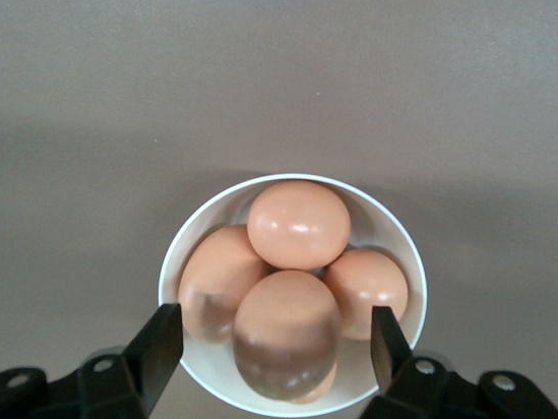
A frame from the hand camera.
For the fingers to point straight at the bowl located at x=208, y=363, how much horizontal and vertical travel is needed? Approximately 3.4cm to the left and 2.9cm down.
Gripper frame: the orange-brown egg located at x=225, y=266's up/down offset from the tool axis? Jog 2.0cm up.
Tell me the along-axis distance from the gripper's tips to the orange-brown egg located at x=225, y=266. 0.9cm more.
How far do the fingertips need to slide left or right to match up with the orange-brown egg located at x=225, y=266? Just about 2.4cm to the left.
the depth at the bowl located at x=208, y=363? It's about 18.3cm away.
